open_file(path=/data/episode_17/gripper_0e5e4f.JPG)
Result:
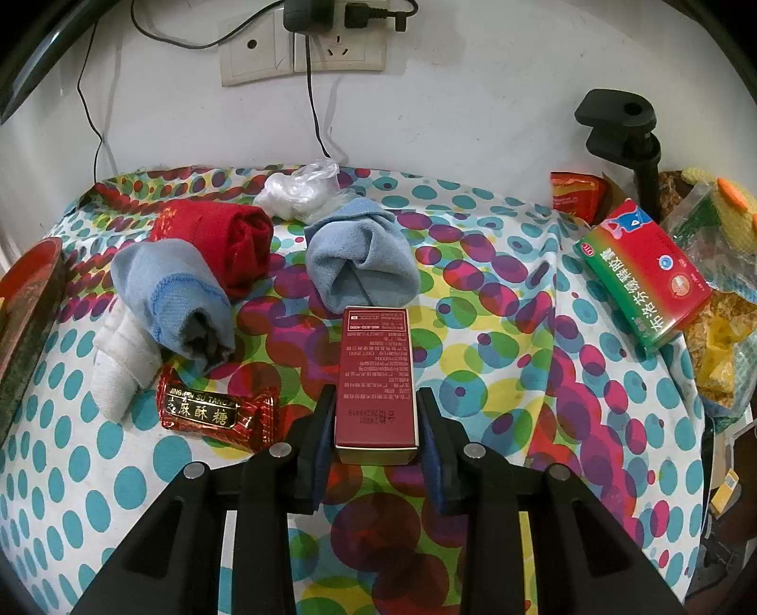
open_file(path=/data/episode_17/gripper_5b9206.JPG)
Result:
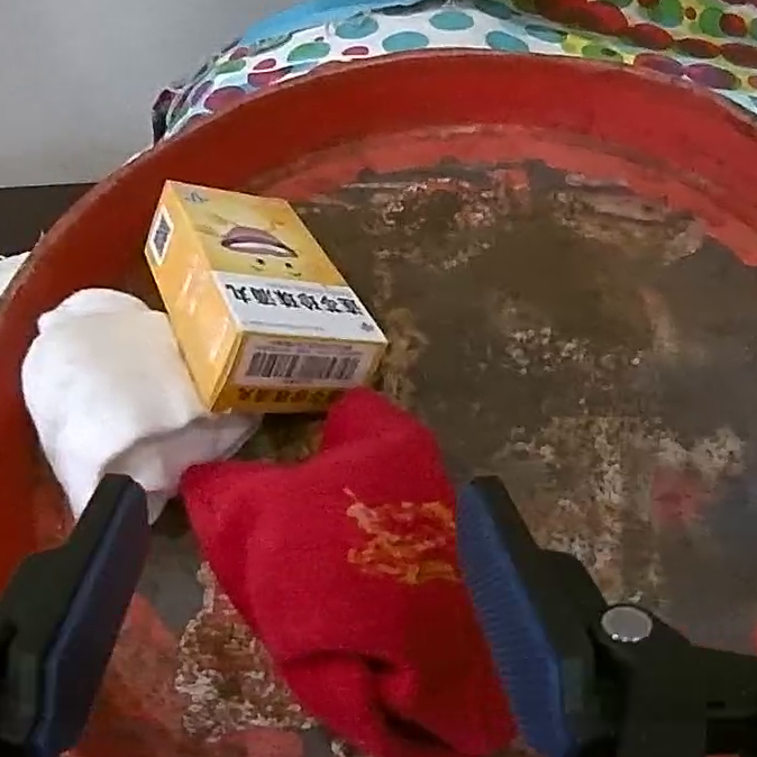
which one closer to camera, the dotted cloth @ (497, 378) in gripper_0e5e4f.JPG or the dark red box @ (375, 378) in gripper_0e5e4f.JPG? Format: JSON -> {"estimate": "dark red box"}
